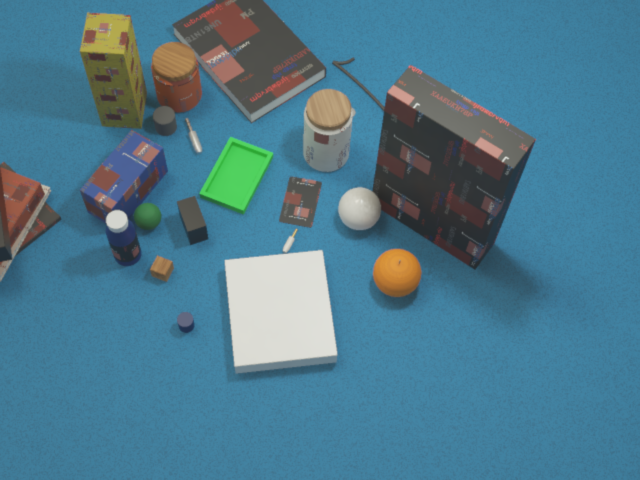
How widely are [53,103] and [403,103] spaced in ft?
2.168

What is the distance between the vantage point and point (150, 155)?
1590 millimetres

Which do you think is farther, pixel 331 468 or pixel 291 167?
pixel 291 167

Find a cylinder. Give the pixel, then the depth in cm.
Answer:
(185, 322), 151.9 cm

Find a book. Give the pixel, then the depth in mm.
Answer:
[250,54], 1739 mm

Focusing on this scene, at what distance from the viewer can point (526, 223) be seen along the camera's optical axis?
1.638 m

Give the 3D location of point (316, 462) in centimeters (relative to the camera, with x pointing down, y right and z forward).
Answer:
(31.6, -0.5, 145.5)

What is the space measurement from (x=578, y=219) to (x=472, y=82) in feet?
1.002

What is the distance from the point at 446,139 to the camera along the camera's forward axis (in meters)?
1.367

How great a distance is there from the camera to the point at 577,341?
154.9cm

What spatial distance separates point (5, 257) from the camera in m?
1.511

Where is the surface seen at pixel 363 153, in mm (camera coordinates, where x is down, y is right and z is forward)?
(-143, 72, 1688)

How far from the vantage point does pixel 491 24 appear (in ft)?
5.959

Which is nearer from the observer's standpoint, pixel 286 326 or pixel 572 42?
pixel 286 326

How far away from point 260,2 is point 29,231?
0.567m

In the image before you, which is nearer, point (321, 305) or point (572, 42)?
point (321, 305)

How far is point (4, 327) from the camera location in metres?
1.534

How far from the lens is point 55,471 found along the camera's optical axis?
1439 millimetres

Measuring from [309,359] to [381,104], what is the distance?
0.479 meters
